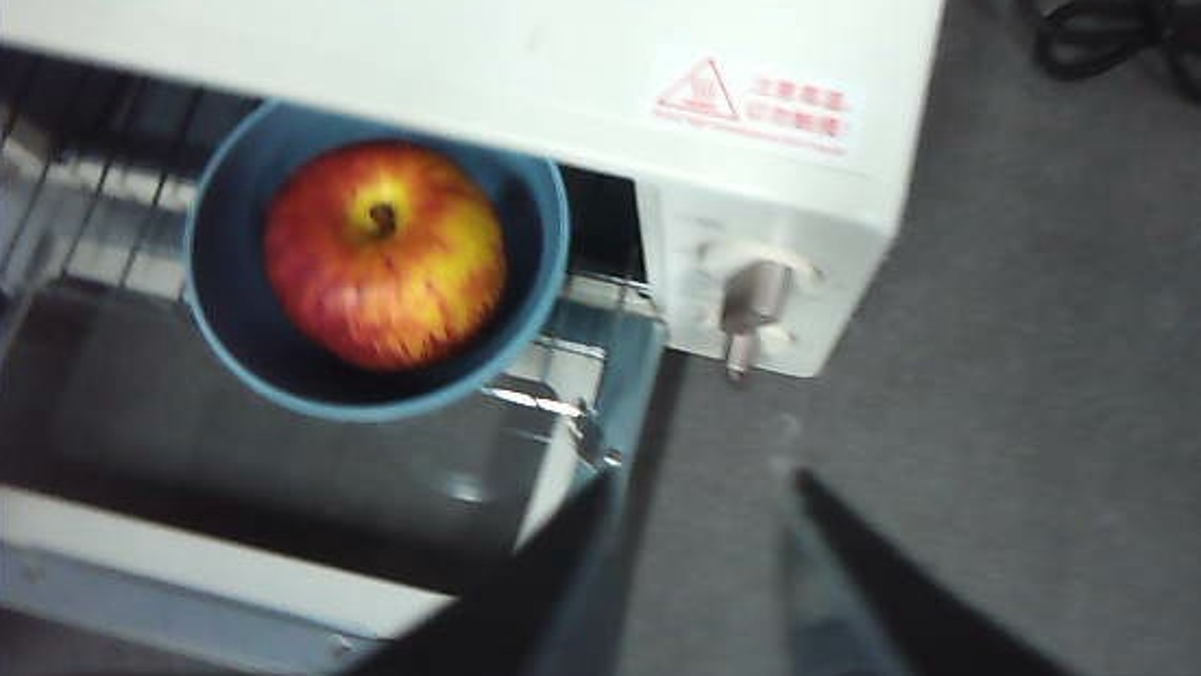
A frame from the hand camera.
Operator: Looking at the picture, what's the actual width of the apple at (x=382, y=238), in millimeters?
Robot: 71 mm
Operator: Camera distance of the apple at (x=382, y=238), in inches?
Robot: 11.3 in
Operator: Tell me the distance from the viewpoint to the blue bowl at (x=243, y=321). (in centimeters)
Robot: 28.9 cm
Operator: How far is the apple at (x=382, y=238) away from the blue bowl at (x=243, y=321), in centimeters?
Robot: 4.7 cm
